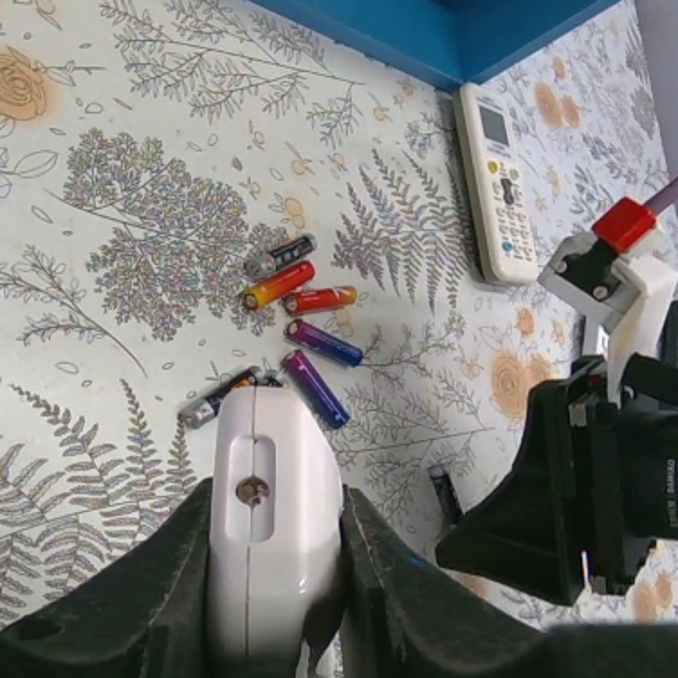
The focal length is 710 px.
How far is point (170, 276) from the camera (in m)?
0.30
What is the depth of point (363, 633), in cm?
8.6
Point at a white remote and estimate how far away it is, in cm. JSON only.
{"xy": [507, 247], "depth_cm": 44.2}
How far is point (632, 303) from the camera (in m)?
0.28
